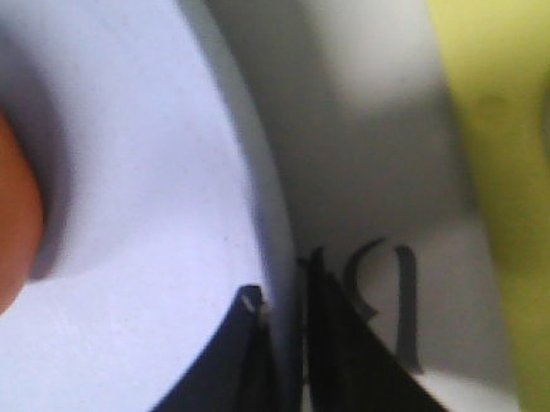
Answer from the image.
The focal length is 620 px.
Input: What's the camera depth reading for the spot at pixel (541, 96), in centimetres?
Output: 9.3cm
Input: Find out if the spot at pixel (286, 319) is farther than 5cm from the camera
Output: yes
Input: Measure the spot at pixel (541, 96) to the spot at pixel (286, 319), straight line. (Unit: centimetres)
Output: 5.4cm
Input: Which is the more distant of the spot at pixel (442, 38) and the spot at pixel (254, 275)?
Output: the spot at pixel (254, 275)
